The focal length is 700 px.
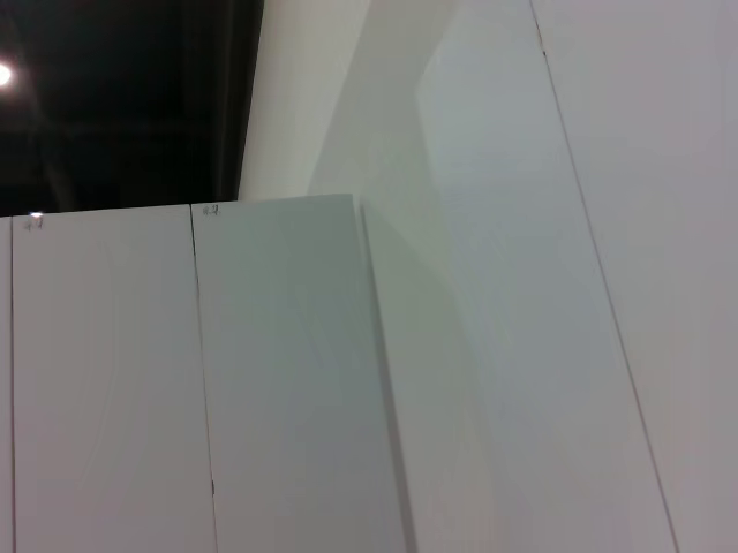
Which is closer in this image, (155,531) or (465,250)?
(465,250)

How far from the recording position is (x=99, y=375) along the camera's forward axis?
50.58 inches

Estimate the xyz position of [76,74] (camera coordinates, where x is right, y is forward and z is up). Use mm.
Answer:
(-1543, 3629, 1056)

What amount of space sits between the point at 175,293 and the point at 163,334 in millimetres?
85

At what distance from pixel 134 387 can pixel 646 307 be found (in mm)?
973

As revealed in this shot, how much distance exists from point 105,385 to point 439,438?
620 millimetres

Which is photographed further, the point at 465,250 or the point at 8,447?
the point at 8,447

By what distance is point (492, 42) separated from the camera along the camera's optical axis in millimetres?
834

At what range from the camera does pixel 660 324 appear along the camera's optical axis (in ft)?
1.962

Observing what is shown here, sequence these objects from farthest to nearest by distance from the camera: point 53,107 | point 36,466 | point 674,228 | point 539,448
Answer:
point 53,107 > point 36,466 > point 539,448 > point 674,228

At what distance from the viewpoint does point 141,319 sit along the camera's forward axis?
4.358 feet

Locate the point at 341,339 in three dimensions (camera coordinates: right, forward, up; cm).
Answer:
(-6.9, 137.1, -11.8)

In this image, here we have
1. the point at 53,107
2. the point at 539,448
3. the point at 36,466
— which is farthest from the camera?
the point at 53,107

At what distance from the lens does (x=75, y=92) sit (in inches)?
146.36

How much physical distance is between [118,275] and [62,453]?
0.336 meters

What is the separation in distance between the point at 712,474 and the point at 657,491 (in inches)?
2.86

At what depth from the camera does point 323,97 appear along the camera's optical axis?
1.634 meters

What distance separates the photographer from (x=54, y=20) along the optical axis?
3356 mm

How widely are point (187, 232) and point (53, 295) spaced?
0.270m

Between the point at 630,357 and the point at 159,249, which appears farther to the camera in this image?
the point at 159,249

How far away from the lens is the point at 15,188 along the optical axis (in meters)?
4.307

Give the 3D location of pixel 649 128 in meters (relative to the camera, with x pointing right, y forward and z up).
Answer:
(0.228, 0.588, 0.126)

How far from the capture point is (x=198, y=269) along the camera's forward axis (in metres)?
1.377
